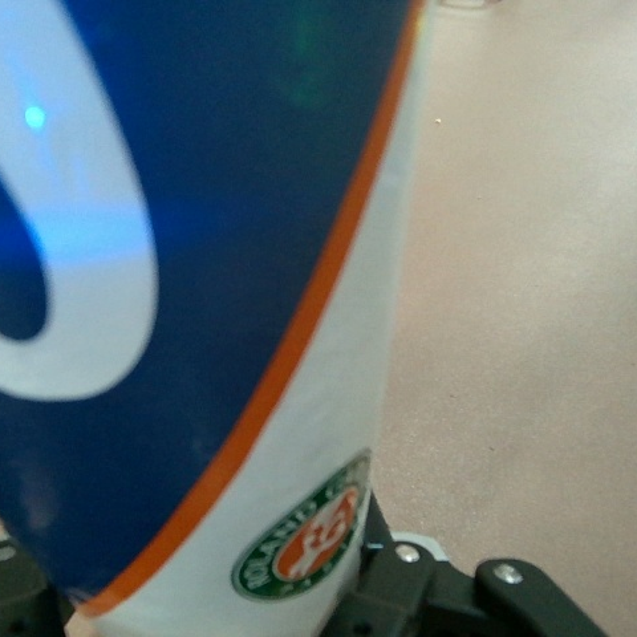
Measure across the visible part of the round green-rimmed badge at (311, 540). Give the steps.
Physical size: about 2.6 cm
Edge pixels: (245, 596), (364, 496)
Size in the image = sqrt((364 - 245)^2 + (596 - 496)^2) = 155 px
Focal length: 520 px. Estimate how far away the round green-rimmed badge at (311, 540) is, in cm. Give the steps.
Depth = focal length * physical size / size in the image = 520 * 2.6 / 155 = 8.7 cm
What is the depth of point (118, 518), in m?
0.074
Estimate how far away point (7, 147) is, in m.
0.056
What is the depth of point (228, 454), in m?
0.071
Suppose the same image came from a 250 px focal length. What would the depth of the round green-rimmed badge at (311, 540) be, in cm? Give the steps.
Depth = focal length * physical size / size in the image = 250 * 2.6 / 155 = 4.2 cm
